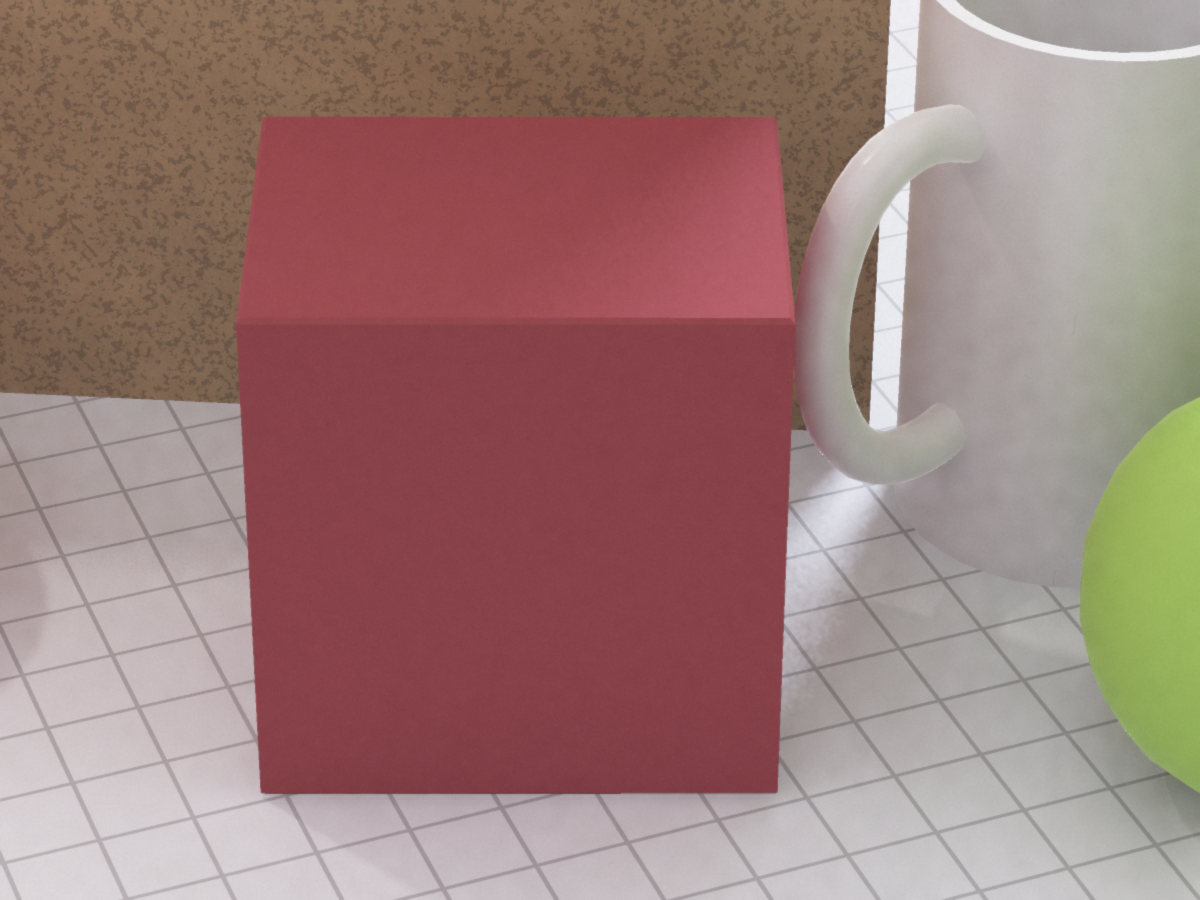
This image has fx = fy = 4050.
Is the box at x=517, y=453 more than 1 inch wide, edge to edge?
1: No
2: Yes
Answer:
2
